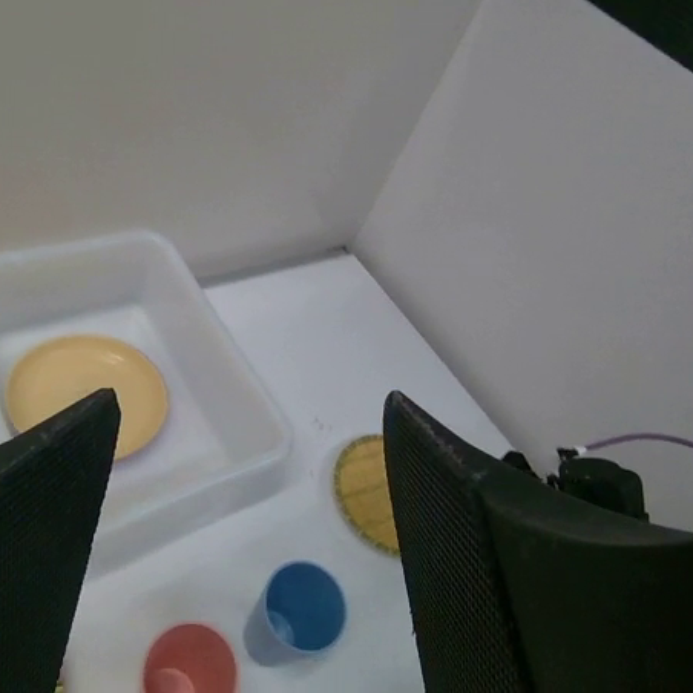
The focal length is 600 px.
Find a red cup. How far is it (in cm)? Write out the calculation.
Location: (190, 661)
Endpoints: (146, 658), (233, 658)
Span in pixels = 233 - 146 = 87 px
Actual span ≈ 7.8 cm
Depth = focal length · actual span / span in pixels = 600 · 7.8 / 87 = 53.8 cm
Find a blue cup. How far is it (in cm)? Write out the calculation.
Location: (296, 620)
Endpoints: (275, 664), (323, 568)
Span in pixels = √((323 - 275)² + (664 - 568)²) = 107 px
Actual span ≈ 11.2 cm
Depth = focal length · actual span / span in pixels = 600 · 11.2 / 107 = 62.8 cm
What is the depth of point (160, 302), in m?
0.88
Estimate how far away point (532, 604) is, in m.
0.06
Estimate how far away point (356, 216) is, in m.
1.14
